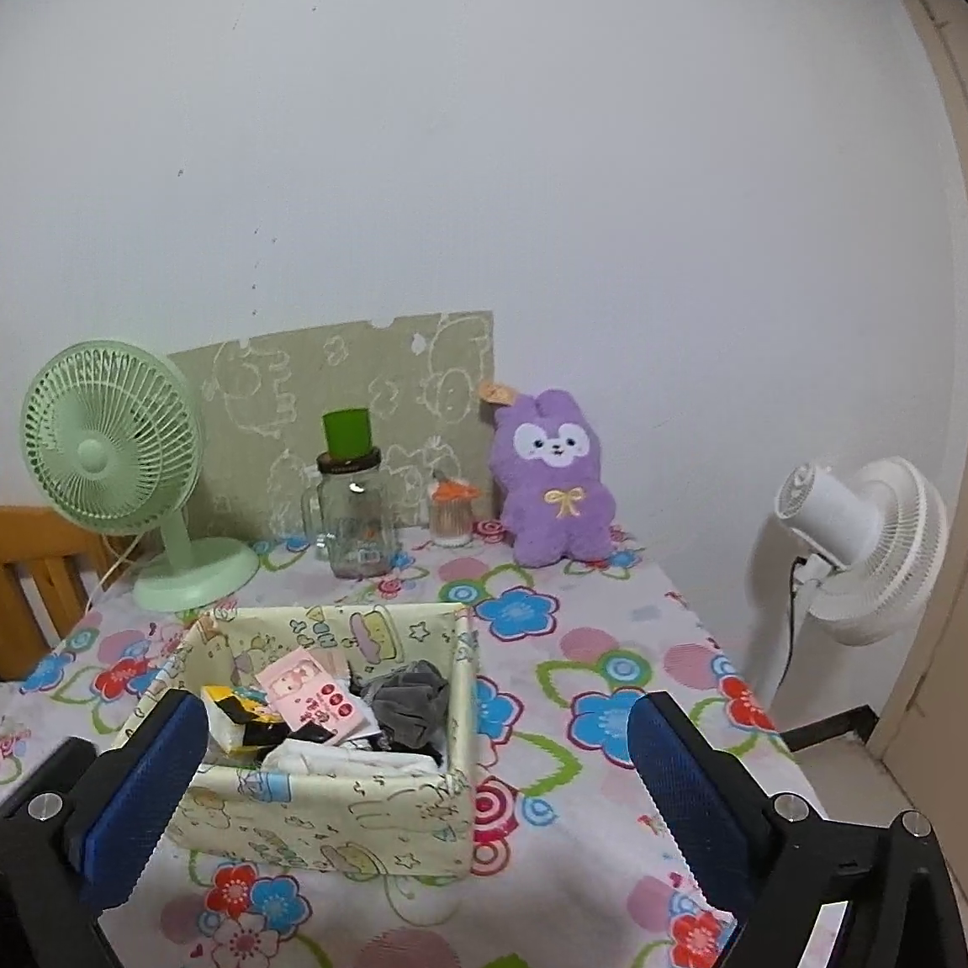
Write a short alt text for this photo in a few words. Gripper facing a cluttered flowery table
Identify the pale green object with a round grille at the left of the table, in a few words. A small electric fan
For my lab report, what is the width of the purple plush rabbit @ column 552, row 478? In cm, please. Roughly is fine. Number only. 13
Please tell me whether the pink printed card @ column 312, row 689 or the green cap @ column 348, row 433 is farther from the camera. green cap
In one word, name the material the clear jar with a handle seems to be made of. Glass
